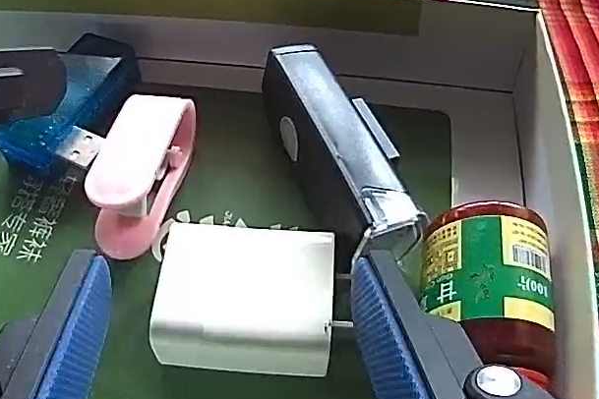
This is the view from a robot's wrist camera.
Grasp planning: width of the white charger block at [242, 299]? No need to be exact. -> My estimate is 0.04 meters.
